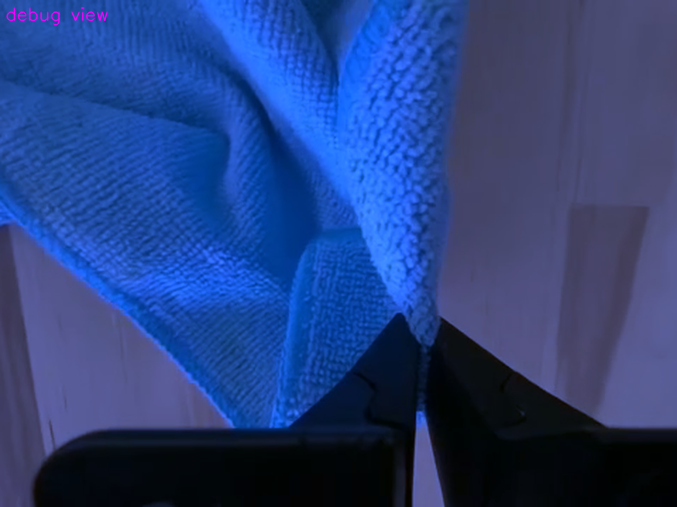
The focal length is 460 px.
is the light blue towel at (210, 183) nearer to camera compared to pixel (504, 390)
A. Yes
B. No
B

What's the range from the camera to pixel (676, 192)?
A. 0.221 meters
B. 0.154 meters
B

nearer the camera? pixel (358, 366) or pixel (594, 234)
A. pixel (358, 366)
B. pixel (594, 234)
A

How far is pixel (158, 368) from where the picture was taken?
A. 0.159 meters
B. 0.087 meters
A

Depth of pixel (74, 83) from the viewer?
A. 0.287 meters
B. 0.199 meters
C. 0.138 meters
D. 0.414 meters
C

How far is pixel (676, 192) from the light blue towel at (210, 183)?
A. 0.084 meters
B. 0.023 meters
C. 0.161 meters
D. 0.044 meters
C

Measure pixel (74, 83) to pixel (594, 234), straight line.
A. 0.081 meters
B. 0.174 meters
B

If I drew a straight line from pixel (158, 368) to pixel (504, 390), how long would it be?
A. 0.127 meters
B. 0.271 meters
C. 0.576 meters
A

